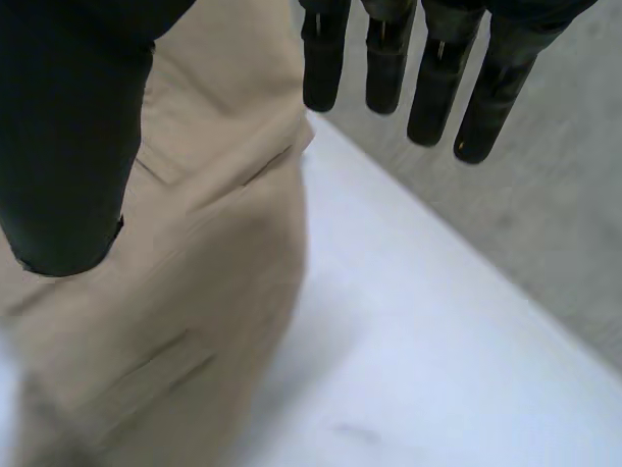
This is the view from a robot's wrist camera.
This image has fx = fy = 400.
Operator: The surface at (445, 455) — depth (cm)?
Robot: 30.4
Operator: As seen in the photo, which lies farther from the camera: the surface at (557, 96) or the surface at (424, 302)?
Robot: surface at (557, 96)
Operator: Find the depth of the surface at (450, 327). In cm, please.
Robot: 45.1
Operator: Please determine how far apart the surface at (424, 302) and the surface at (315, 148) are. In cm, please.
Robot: 31.7
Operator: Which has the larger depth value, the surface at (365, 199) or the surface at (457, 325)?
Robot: surface at (365, 199)
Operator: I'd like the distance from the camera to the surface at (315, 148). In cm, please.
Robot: 65.8
